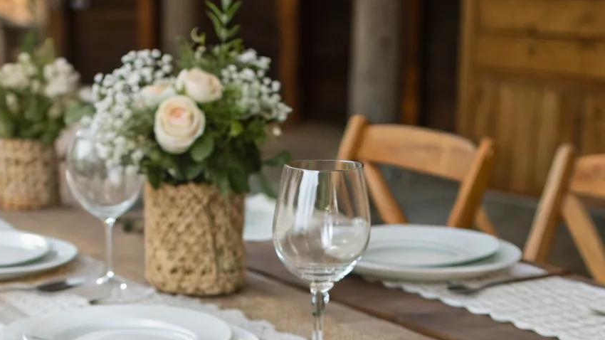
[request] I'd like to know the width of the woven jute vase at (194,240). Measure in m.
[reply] 0.12 metres
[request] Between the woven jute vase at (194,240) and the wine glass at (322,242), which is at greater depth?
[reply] It would be the woven jute vase.
